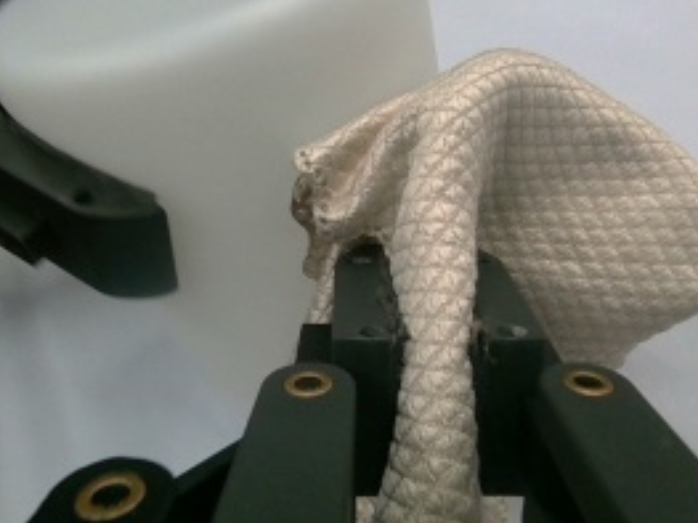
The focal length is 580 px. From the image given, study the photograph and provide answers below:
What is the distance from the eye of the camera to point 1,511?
18.2 cm

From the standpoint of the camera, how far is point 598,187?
0.096 m

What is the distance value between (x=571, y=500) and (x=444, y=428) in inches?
0.71

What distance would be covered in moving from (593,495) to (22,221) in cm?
11.0

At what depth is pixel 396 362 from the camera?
7.8 cm

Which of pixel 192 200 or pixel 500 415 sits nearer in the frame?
pixel 500 415

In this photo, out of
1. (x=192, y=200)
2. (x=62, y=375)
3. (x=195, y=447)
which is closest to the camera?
(x=192, y=200)

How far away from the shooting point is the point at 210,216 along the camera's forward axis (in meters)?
0.121

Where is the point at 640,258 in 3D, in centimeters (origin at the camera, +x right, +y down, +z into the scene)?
(5.0, 0.0, 9.7)

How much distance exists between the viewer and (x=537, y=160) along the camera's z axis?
0.095m

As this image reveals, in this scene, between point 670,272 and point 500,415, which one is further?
point 670,272

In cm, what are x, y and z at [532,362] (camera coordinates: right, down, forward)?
(2.3, 1.3, 7.3)

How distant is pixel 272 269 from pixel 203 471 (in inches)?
2.11

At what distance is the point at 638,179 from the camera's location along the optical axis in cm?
9.5

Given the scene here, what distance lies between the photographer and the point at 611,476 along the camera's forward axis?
0.054m

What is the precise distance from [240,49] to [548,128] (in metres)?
0.055

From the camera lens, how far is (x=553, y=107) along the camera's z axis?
0.090 meters

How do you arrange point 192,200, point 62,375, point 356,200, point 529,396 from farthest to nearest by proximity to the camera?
point 62,375, point 192,200, point 356,200, point 529,396

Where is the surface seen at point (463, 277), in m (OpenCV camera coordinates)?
(0.016, 0.002, 0.081)

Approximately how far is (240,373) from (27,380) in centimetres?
11.9

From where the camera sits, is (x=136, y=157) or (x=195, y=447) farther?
(x=195, y=447)

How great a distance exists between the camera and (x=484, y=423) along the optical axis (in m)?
0.075

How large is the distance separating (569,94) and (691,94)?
7.42 inches
